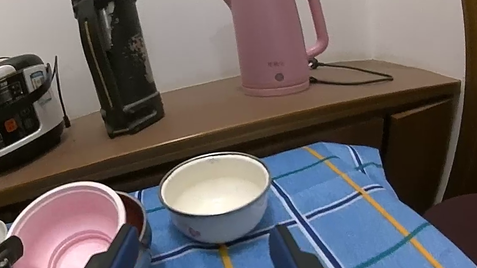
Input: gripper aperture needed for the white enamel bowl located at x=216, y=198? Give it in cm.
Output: 9.9 centimetres
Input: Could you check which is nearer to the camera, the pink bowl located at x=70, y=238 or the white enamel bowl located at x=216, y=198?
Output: the pink bowl
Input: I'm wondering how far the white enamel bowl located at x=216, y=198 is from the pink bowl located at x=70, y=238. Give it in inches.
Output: 6.2 inches
